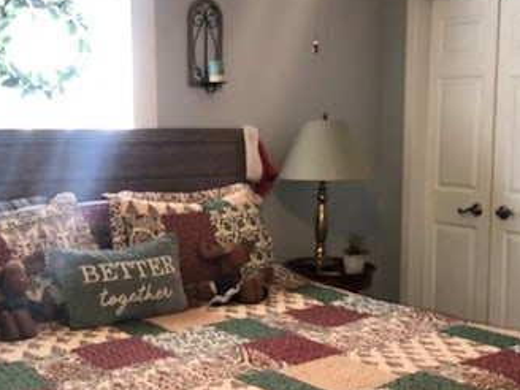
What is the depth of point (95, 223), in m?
3.20
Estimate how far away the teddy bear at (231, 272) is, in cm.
326.6
